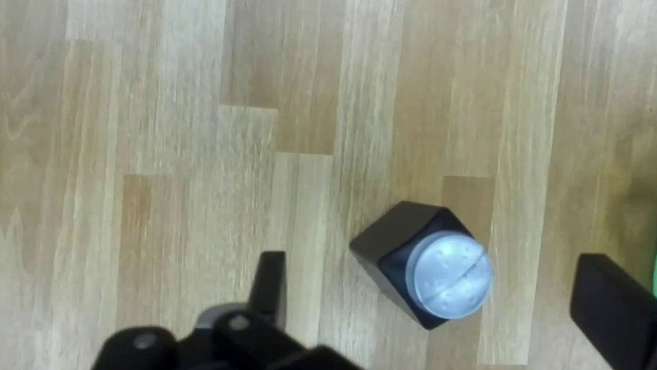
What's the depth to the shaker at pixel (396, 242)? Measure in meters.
0.202 m from the camera.
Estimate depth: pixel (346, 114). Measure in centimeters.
It's 25.0 cm away.
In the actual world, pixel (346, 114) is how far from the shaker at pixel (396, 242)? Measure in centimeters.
My estimate is 7.5 cm.
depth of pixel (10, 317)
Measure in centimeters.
About 23.1 cm.
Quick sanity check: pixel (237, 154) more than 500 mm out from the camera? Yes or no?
no
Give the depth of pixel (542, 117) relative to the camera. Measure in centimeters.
Approximately 26.3 cm.
